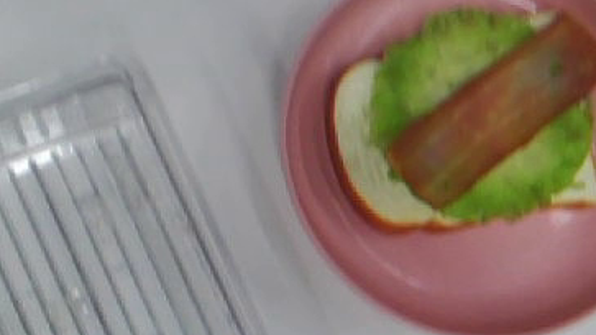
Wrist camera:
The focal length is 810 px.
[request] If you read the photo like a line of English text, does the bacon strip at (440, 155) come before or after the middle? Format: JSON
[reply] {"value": "after"}
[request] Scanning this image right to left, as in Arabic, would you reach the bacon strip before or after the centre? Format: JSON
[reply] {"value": "before"}
